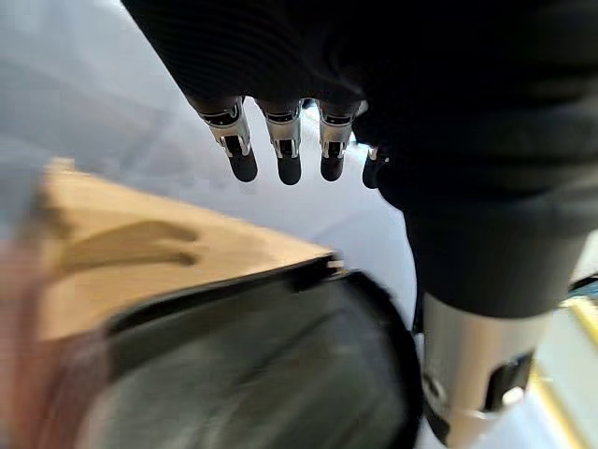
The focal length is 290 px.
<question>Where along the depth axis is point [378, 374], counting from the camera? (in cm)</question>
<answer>about 17 centimeters</answer>
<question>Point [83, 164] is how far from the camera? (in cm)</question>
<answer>about 15 centimeters</answer>
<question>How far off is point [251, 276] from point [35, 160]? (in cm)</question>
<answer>about 11 centimeters</answer>
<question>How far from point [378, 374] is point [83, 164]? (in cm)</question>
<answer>about 20 centimeters</answer>
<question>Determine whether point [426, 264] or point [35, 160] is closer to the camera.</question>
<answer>point [426, 264]</answer>
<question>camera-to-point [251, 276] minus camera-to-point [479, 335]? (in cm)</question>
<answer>about 7 centimeters</answer>
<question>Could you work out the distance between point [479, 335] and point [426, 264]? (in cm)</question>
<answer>about 2 centimeters</answer>
